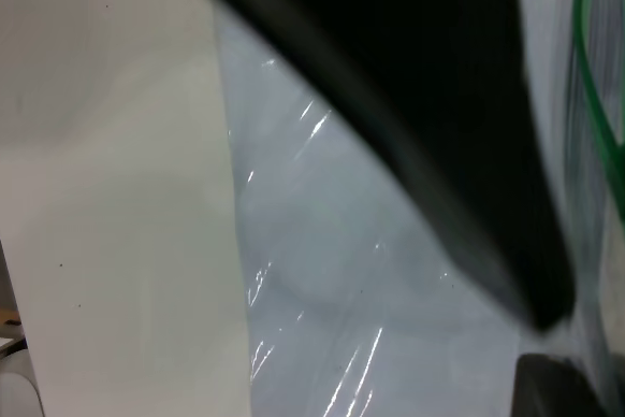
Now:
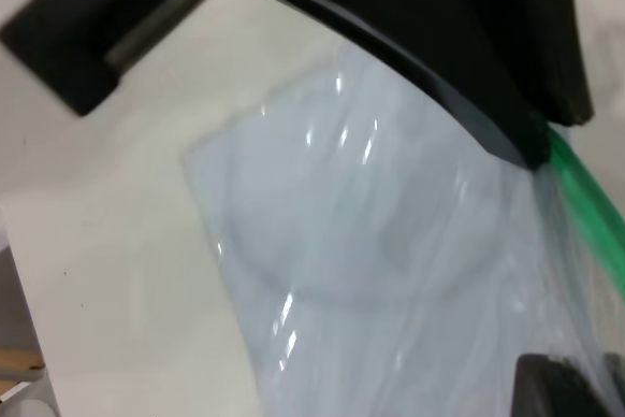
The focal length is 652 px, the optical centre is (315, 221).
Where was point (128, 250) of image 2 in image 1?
[137, 245]
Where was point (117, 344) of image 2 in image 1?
[120, 355]
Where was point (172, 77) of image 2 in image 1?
[199, 40]
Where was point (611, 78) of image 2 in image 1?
out of view
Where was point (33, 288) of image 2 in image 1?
[22, 278]
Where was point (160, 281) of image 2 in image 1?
[175, 285]
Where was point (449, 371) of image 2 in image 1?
out of view
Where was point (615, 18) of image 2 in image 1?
out of view
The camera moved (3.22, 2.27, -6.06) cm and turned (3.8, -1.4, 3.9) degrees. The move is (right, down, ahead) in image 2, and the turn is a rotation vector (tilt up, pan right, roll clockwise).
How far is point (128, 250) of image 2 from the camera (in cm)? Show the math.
In image 1: (137, 245)
Lens distortion: small
Without the rotation = (137, 245) rotated by (-3.8, 1.4, -3.9) degrees = (157, 300)
Parallax in y = 300 - 250 = 50 px
Pixels from centre = 300 - 221 = 79 px
Depth = (focal length · move down - pixels from centre · move ahead) / parallax = (652 · 2.27 - 79 · (-6.06)) / 50 = (1480.04 - (-478.74)) / 50 = 1958.78 / 50 = 39.2 cm
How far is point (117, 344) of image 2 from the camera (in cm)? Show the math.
In image 1: (120, 355)
Lens distortion: small
Without the rotation = (120, 355) rotated by (-3.8, 1.4, -3.9) degrees = (145, 412)
Parallax in y = 412 - 344 = 68 px
Pixels from centre = 412 - 221 = 191 px
Depth = (focal length · move down - pixels from centre · move ahead) / parallax = (652 · 2.27 - 191 · (-6.06)) / 68 = (1480.04 - (-1157.46)) / 68 = 2637.5 / 68 = 38.8 cm
